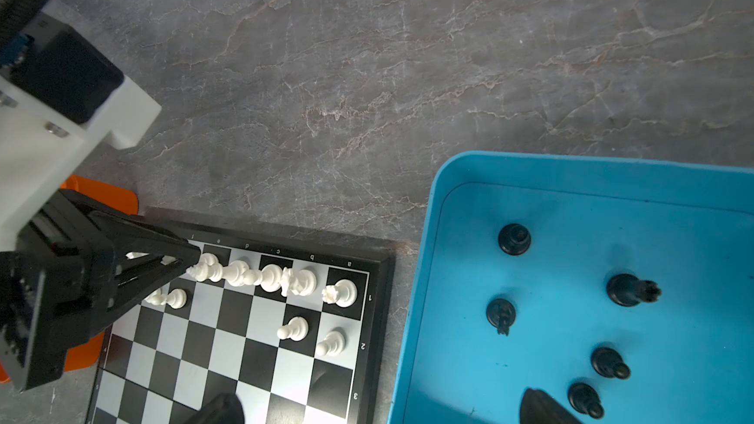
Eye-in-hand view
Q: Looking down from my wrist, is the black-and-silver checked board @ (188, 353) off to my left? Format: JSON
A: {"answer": true}
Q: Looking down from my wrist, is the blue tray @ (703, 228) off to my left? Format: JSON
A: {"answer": false}
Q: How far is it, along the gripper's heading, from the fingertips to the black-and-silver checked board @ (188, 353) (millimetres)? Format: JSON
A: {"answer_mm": 121}
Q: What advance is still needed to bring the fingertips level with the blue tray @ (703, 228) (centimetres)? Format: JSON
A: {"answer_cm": 8.6}
